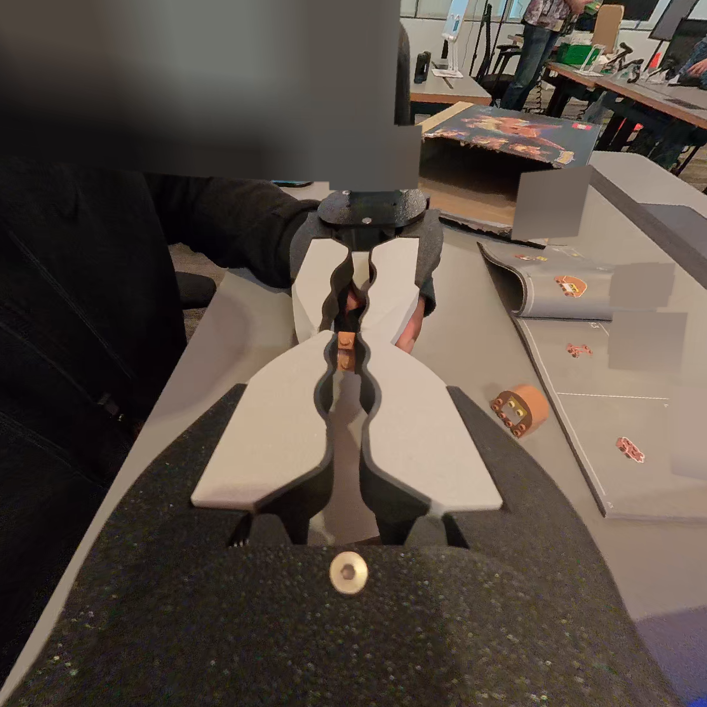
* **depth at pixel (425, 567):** 50 millimetres
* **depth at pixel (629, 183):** 590 millimetres
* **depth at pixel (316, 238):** 200 millimetres
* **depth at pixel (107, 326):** 215 millimetres
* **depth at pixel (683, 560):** 191 millimetres
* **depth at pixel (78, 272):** 197 millimetres
